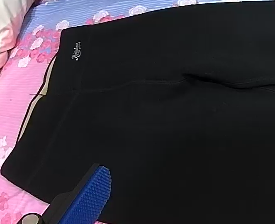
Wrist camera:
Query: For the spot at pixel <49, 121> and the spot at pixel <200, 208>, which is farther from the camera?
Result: spot at pixel <49, 121>
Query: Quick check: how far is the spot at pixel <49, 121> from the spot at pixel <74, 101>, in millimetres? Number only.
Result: 55
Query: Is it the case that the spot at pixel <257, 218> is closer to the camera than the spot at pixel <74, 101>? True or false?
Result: true
